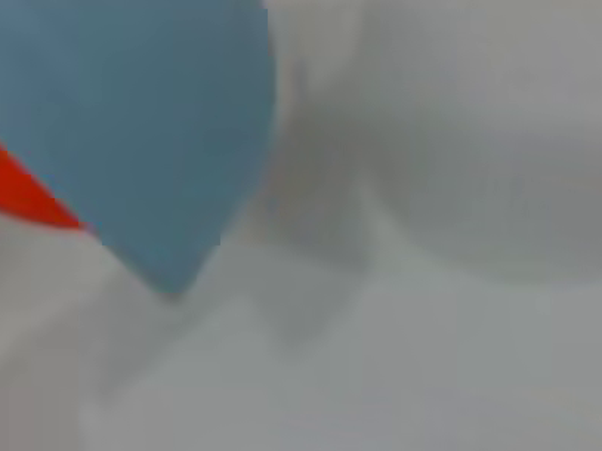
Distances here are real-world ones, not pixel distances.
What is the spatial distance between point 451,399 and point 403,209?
0.273 ft

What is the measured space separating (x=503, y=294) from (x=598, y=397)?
0.052 m

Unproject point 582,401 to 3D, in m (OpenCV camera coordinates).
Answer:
(0.093, 0.058, 0.288)

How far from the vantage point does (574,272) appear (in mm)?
306

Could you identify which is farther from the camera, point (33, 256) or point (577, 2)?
point (33, 256)

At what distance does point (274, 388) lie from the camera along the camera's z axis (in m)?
0.367

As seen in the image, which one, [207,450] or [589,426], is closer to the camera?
[589,426]

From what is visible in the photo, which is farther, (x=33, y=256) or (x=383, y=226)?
(x=33, y=256)

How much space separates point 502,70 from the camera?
1.167 feet

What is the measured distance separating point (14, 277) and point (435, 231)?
0.260 meters

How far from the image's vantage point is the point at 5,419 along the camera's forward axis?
0.466 meters

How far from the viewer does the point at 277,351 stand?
37.3 cm

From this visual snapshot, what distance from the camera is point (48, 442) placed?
440 millimetres

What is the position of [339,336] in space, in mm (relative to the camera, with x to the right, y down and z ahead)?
(15, 44, 357)

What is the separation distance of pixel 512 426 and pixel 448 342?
4.1 cm

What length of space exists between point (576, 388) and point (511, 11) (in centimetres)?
15.9

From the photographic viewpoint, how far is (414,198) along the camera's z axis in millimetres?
359

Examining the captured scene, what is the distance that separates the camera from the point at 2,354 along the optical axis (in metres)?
0.485

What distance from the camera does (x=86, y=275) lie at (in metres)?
0.465

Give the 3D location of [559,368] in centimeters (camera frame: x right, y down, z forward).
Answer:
(8.8, 4.9, 29.6)

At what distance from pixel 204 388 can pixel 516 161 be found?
0.165 metres
